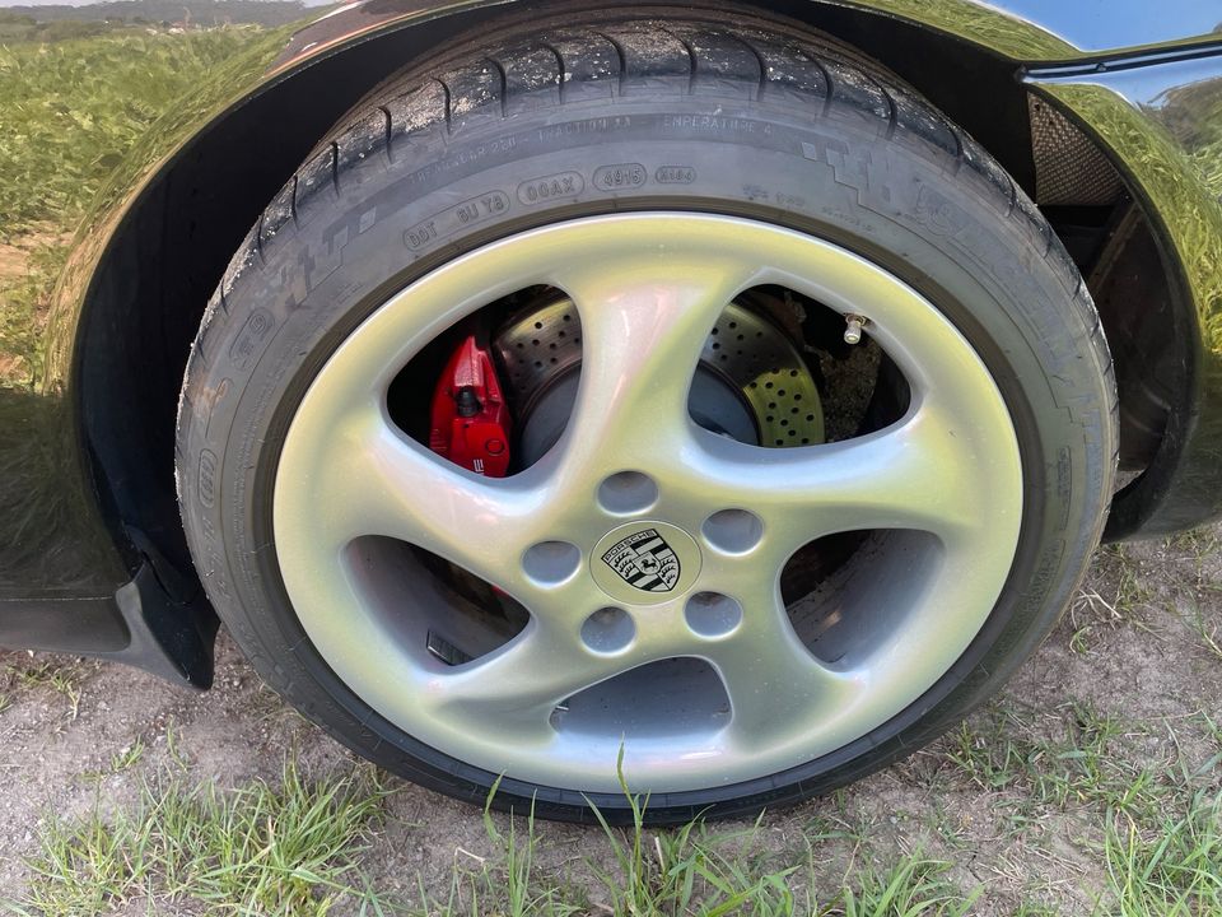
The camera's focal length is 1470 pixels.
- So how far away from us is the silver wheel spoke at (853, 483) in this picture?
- 93.8 centimetres
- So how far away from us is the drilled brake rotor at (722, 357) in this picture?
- 104.7 centimetres
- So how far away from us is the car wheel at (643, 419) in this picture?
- 90.8 centimetres
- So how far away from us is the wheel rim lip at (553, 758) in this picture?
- 105.2 centimetres
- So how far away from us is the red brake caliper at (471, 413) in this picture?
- 103.3 centimetres
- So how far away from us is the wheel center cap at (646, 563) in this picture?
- 96.4 centimetres
